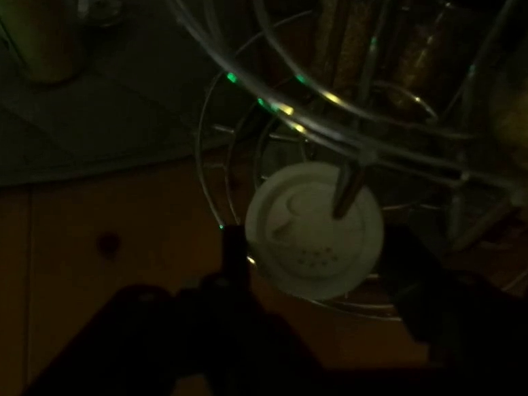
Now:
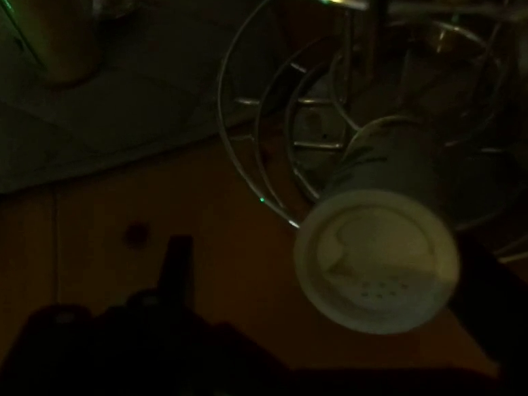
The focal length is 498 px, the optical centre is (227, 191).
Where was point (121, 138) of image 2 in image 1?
[99, 148]
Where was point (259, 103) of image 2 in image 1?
[234, 132]
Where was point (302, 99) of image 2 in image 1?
[272, 134]
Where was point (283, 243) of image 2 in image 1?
hidden
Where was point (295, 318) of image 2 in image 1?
hidden
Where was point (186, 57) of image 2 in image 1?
[168, 73]
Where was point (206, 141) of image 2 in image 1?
[180, 161]
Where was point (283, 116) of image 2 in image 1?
[254, 147]
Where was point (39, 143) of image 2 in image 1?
[18, 142]
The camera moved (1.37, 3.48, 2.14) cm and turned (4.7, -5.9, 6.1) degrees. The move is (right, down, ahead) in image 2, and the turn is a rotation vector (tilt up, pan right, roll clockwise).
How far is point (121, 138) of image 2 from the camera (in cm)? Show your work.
Same point in image 1: (99, 148)
Lens distortion: small
Without the rotation = (99, 148) rotated by (-4.7, 5.9, -6.1) degrees = (151, 200)
Shift in y = 200 - 138 = 62 px
Pixels from centre = 200 - 191 = 9 px
Depth = (focal length · move down - pixels from centre · move ahead) / shift = (498 · 3.48 - 9 · 2.14) / 62 = (1733.04 - 19.26) / 62 = 1713.78 / 62 = 27.6 cm
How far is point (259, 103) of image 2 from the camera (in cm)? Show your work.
Same point in image 1: (234, 132)
Lens distortion: small
Without the rotation = (234, 132) rotated by (-4.7, 5.9, -6.1) degrees = (281, 170)
Shift in y = 170 - 103 = 67 px
Pixels from centre = 170 - 191 = -21 px
Depth = (focal length · move down - pixels from centre · move ahead) / shift = (498 · 3.48 - (-21) · 2.14) / 67 = (1733.04 - (-44.94)) / 67 = 1777.98 / 67 = 26.5 cm
